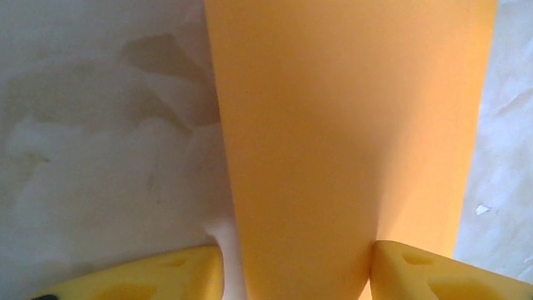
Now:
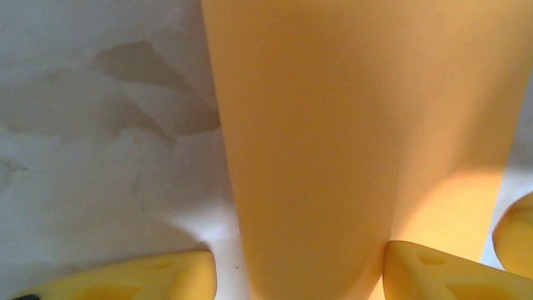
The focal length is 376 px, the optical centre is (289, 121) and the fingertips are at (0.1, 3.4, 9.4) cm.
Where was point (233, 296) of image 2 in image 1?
[238, 295]
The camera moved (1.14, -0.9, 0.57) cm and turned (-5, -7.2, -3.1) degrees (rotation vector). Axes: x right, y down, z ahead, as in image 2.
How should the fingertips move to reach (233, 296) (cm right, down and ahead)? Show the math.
Match in image 1: (238, 295)
Lens distortion: small
Corrected for the turn = (238, 295) rotated by (5, 7.2, 3.1) degrees = (278, 253)
Shift in x = 278 - 233 = 45 px
Pixels from centre = 278 - 289 = -11 px
Depth = (focal length × move right - pixels from centre × move ahead) / shift = (376 × 1.14 - (-11) × 0.57) / 45 = (428.64 - (-6.27)) / 45 = 434.91 / 45 = 9.7 cm
Right of the camera = (x - centre x) × depth / focal length = (233 - 289) × 9.7 / 376 = -1.4 cm
Down from the camera = (y - centre y) × depth / focal length = (296 - 121) × 9.7 / 376 = 4.5 cm
From the fingertips = (right, down, depth) - fingertips = (-1.4, 4.5, 9.7) - (0.1, 3.4, 9.4) = (-1.5, 1.1, 0.3) cm
Between the fingers? maybe
